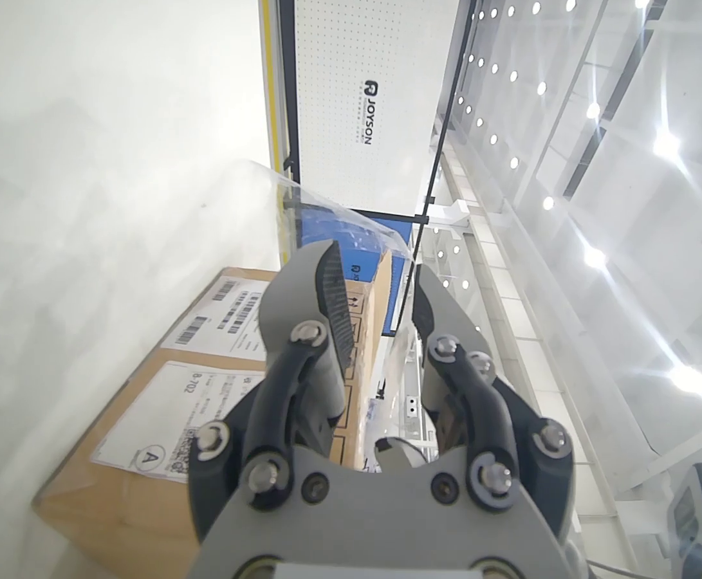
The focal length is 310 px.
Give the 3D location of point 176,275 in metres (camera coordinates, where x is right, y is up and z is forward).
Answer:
(-0.143, 0.012, 0.264)

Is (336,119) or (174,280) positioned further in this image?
(336,119)

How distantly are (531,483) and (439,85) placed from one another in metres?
2.28

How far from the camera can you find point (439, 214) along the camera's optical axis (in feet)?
22.17

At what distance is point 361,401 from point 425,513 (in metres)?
0.17

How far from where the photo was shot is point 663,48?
10.564 feet

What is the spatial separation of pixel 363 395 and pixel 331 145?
224.2 centimetres

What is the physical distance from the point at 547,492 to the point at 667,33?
6.28 metres

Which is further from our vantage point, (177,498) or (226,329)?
(226,329)

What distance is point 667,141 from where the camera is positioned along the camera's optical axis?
336.5 centimetres

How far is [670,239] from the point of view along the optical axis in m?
3.42

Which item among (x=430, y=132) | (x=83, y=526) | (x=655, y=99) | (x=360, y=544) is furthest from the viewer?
(x=655, y=99)

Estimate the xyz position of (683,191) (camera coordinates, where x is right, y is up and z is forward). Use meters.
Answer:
(4.250, 1.244, 3.240)

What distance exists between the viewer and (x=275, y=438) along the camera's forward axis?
70mm

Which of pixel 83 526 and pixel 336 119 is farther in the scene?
pixel 336 119

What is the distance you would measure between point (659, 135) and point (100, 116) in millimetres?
5796

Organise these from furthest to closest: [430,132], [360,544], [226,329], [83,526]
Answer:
[430,132]
[226,329]
[83,526]
[360,544]

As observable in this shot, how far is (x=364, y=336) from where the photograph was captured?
266mm

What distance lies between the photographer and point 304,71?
6.167ft

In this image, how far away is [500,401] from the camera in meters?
0.07

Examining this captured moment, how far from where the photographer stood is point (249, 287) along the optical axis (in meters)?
0.31

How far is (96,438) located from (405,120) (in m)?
2.24

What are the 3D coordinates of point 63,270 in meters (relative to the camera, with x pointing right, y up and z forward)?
(-0.149, 0.010, 0.166)
